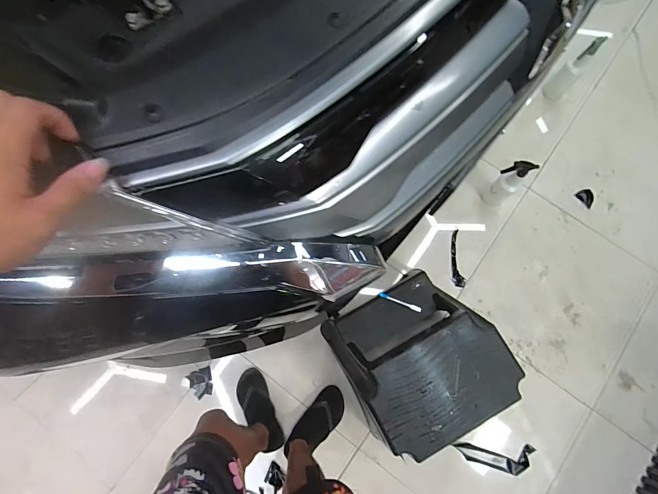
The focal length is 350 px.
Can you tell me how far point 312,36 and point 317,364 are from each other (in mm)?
1114

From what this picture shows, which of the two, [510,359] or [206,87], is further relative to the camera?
[510,359]

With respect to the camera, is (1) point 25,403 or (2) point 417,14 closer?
(2) point 417,14

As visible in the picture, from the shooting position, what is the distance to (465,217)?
1.397 m

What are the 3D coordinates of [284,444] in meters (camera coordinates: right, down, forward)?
(-0.156, 0.684, 1.206)

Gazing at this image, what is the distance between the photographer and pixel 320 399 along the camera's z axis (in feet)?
4.088

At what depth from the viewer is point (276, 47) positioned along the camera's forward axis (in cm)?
35.0

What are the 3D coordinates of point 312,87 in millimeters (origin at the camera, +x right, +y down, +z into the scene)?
(-16, -158, 344)

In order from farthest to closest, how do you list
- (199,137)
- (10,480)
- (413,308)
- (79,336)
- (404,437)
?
(10,480) → (413,308) → (404,437) → (79,336) → (199,137)

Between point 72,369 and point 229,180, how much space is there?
49.15 inches

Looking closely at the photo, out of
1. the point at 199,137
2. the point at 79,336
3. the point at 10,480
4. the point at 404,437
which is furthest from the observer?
the point at 10,480

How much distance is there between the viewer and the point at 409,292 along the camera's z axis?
3.716 feet

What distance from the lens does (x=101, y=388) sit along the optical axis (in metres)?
1.277

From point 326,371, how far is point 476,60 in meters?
1.088

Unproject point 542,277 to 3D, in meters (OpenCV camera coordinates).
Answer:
(0.822, 0.118, 1.342)

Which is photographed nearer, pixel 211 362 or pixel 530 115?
pixel 211 362

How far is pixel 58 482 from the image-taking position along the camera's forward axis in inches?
48.52

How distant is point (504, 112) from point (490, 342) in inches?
23.82

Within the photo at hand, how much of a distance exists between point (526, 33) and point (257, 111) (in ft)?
1.276

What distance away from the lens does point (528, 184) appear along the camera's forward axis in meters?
1.406

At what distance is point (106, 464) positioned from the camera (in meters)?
1.226

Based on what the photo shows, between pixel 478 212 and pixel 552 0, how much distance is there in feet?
3.293

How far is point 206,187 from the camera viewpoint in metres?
0.480
